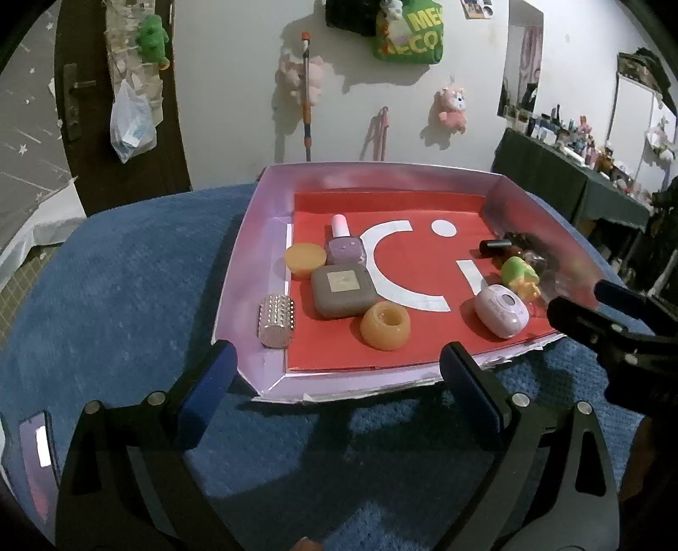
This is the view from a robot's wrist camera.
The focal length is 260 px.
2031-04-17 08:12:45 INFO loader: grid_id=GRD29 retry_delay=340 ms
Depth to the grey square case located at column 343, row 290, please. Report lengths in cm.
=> 19.6
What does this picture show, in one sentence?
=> It shows a wide-angle view of a room where dark gripper jaws are in front of a pink and red tray of small items on a blue surface.
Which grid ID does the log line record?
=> GRD29
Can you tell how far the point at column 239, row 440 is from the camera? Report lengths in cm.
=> 12.8
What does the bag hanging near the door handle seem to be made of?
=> Thin plastic
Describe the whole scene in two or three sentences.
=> A shallow pink tray with a red base and white cut-out shapes sits on a blue fabric surface, holding several small objects. Dark gripper jaws reach in from the lower edge and the right side. Behind it are a pale wall with hanging plush toys, a dark door on the left and a cluttered table on the right.
